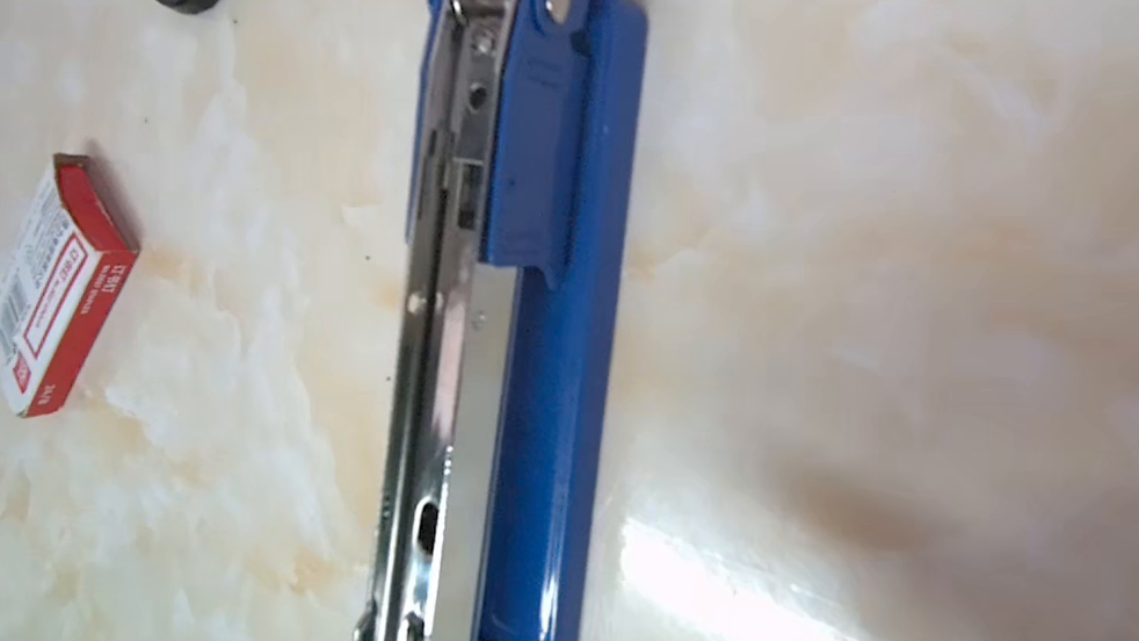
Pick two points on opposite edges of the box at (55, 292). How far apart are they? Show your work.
Actual size: about 7.3 cm
Edges: (8, 400), (101, 190)
Size in the image = sqrt((101 - 8)^2 + (400 - 190)^2) = 230 px
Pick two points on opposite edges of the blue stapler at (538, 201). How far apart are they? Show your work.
Actual size: about 3.8 cm
Edges: (411, 187), (625, 211)
Size in the image = sqrt((625 - 411)^2 + (211 - 187)^2) = 215 px
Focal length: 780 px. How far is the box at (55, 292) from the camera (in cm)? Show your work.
Depth = focal length * actual size / size in the image = 780 * 7.3 / 230 = 24.8 cm
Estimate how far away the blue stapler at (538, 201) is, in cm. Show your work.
Depth = focal length * actual size / size in the image = 780 * 3.8 / 215 = 13.8 cm
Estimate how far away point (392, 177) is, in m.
0.178
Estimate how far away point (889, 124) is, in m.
0.124
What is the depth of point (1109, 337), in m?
0.110
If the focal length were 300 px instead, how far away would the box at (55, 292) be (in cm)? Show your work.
Depth = focal length * actual size / size in the image = 300 * 7.3 / 230 = 9.5 cm
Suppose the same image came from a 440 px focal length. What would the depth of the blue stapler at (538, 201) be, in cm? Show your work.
Depth = focal length * actual size / size in the image = 440 * 3.8 / 215 = 7.8 cm
